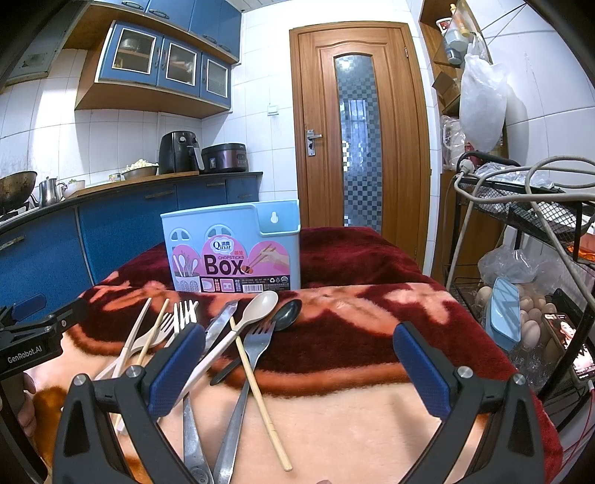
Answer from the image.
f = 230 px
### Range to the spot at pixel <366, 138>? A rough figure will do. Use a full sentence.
The z-distance from the camera to the spot at pixel <366, 138> is 1247 mm.

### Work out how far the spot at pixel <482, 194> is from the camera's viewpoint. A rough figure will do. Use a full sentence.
Looking through the camera, the spot at pixel <482, 194> is about 253 mm away.

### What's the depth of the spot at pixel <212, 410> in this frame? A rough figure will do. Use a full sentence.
In this image, the depth of the spot at pixel <212, 410> is roughly 118 mm.

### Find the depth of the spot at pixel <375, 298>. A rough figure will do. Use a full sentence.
The camera sees the spot at pixel <375, 298> at a depth of 243 mm.

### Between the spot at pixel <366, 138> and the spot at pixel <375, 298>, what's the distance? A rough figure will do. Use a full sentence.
The real-world distance between the spot at pixel <366, 138> and the spot at pixel <375, 298> is approximately 1325 mm.

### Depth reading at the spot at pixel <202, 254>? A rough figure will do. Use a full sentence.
The spot at pixel <202, 254> has a depth from the camera of 272 mm.

